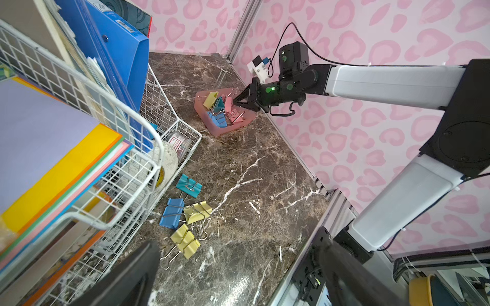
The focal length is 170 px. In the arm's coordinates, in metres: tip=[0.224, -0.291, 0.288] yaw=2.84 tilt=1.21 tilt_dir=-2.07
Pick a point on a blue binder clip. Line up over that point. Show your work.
Blue binder clip: at (172, 213)
Going straight down, the gripper lands at: (161, 286)
Gap right in the image ≈ -0.013 m (measured parallel to the ground, though from here the point appears right of the landing spot)
Gap up in the image ≈ 0.105 m
Image right, in the arm's axes = (cos(yaw), sin(yaw)) = (cos(2.84), sin(2.84)) = (-0.955, 0.297)
Image up, in the arm's axes = (-sin(yaw), cos(yaw)) = (-0.297, -0.955)
Move = gap right × image right + gap up × image up = -0.013 × (-0.955, 0.297) + 0.105 × (-0.297, -0.955) = (-0.019, -0.104) m
Goal = tip + move = (0.224, -0.291) + (-0.019, -0.104) = (0.205, -0.395) m
Distance to move = √((-0.019)² + (-0.104)²) = 0.106 m
Already lined up (within 0.02 m)? 0.106 ≥ 0.02, so no
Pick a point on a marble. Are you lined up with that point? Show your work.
Marble: at (262, 194)
Going straight down, the gripper lands at: (161, 286)
Gap right in the image ≈ 0.214 m
Gap up in the image ≈ 0.200 m
Image right, in the arm's axes = (cos(yaw), sin(yaw)) = (cos(2.84), sin(2.84)) = (-0.955, 0.297)
Image up, in the arm's axes = (-sin(yaw), cos(yaw)) = (-0.297, -0.955)
Move = gap right × image right + gap up × image up = 0.214 × (-0.955, 0.297) + 0.200 × (-0.297, -0.955) = (-0.264, -0.127) m
Goal = tip + move = (0.224, -0.291) + (-0.264, -0.127) = (-0.040, -0.418) m
Distance to move = √((-0.264)² + (-0.127)²) = 0.293 m
Lined up (within 0.02 m)? 0.293 ≥ 0.02, so no
